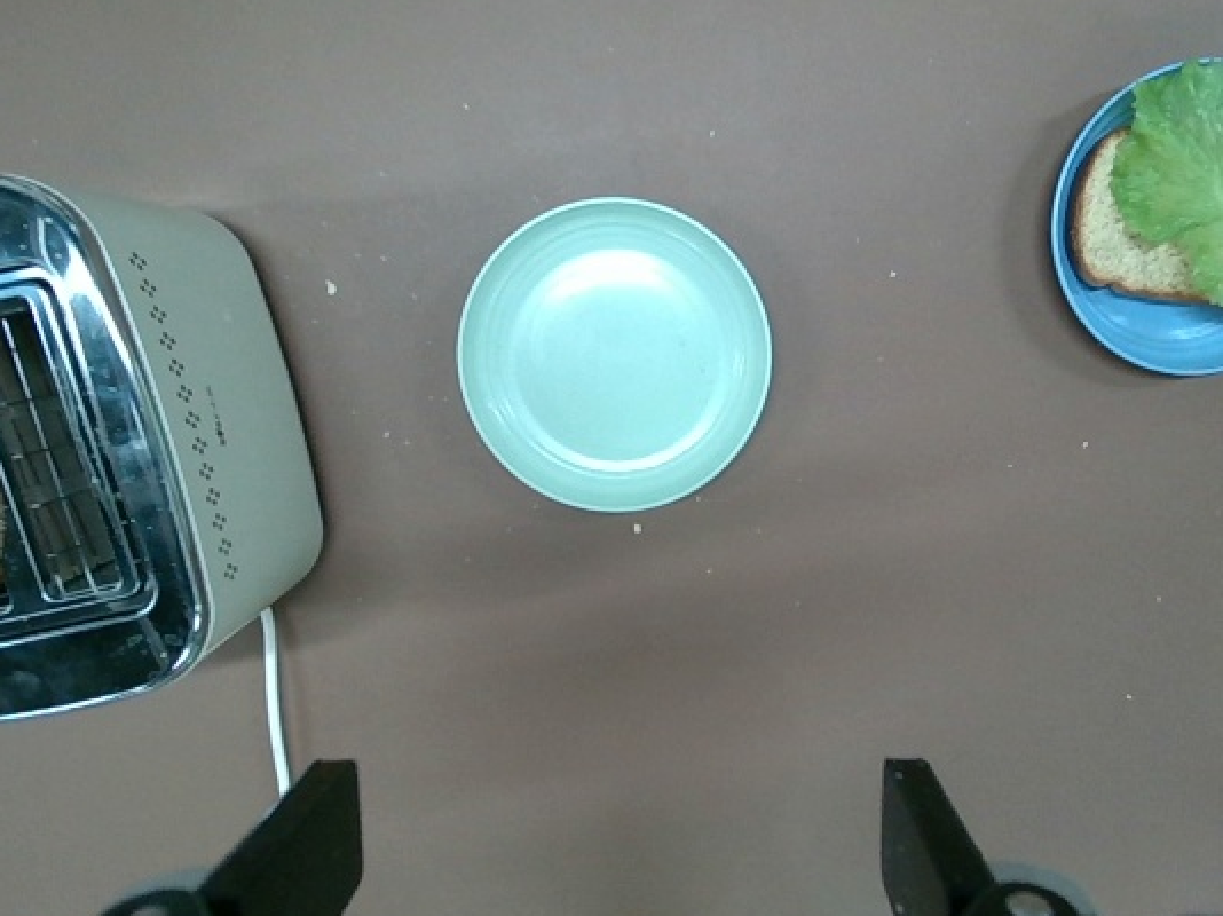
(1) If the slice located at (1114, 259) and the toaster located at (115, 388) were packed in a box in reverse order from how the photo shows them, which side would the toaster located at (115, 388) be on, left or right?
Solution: right
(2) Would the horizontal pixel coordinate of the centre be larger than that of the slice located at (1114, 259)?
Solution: no
